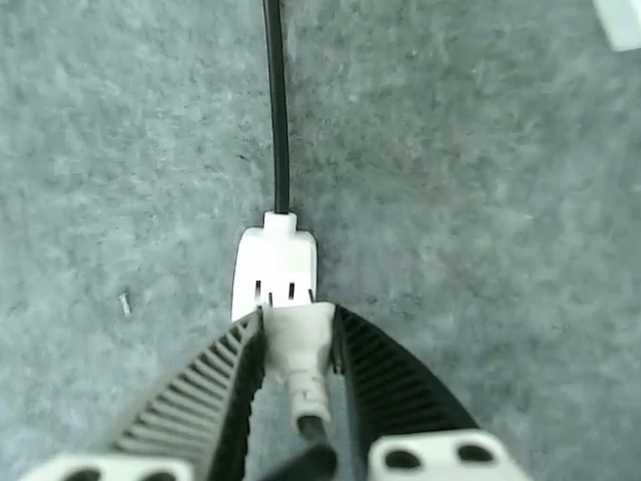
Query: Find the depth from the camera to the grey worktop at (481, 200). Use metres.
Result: It's 0.179 m away.
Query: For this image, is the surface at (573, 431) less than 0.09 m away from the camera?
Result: no
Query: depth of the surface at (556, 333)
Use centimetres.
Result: 19.6 cm or so.
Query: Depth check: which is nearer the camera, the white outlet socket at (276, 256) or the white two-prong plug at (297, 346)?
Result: The white two-prong plug is nearer.
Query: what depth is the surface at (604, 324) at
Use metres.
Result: Its depth is about 0.196 m.
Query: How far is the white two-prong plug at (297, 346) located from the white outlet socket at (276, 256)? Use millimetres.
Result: roughly 45 mm
